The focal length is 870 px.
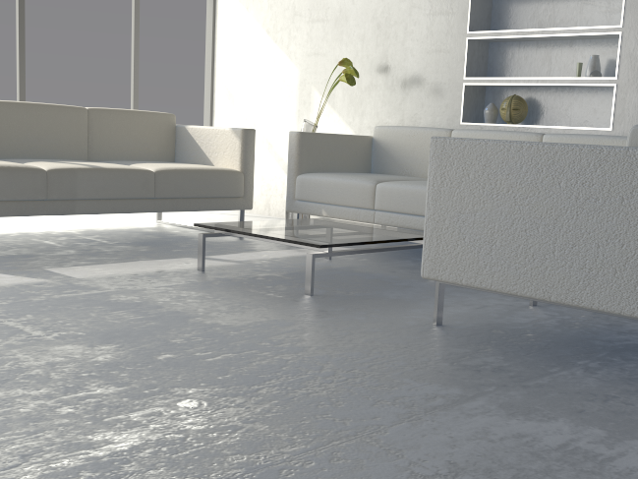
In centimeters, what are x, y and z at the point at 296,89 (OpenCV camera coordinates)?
(-15, -100, 592)

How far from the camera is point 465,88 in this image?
16.3 feet

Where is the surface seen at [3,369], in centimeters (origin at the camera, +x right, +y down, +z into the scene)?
(-73, 30, 206)

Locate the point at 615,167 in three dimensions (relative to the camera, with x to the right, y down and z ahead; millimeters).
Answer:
(771, -187, 2234)

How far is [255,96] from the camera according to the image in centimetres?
621

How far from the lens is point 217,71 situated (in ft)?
21.3

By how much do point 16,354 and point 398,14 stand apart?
3700 millimetres

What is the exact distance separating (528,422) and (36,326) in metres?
1.43

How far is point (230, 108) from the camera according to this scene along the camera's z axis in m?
6.40

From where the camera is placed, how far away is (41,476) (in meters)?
1.44

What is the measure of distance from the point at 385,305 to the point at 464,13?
8.14 feet

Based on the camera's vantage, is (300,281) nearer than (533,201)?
No

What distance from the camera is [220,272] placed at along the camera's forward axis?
3.59 metres

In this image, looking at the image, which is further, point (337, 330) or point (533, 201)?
point (337, 330)

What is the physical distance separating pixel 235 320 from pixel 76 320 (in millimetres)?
467

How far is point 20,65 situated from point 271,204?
6.93ft

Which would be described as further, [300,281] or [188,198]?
[188,198]

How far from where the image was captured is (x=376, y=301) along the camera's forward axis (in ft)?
10.3

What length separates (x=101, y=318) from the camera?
265 centimetres

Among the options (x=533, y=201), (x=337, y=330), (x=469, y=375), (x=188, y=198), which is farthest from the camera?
(x=188, y=198)

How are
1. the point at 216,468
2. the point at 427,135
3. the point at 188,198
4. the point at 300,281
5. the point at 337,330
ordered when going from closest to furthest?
the point at 216,468, the point at 337,330, the point at 300,281, the point at 188,198, the point at 427,135

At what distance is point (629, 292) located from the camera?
2.22 meters

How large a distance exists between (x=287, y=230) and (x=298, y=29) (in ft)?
8.83
